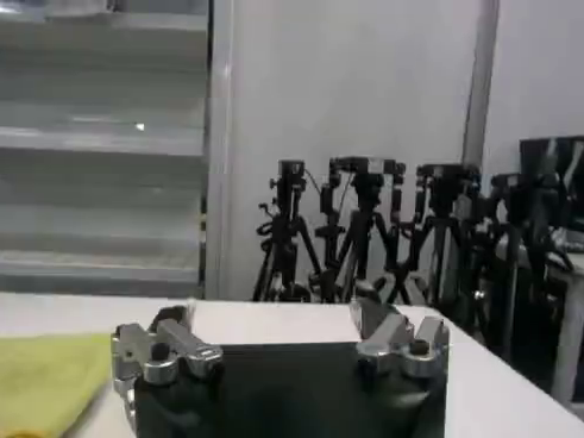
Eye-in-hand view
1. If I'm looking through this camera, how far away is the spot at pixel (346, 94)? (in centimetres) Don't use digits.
one hundred sixty-nine centimetres
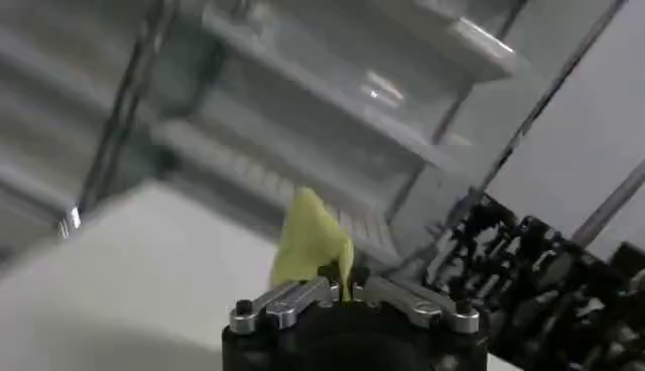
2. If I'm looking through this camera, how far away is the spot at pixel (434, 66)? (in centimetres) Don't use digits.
one hundred thirty-four centimetres
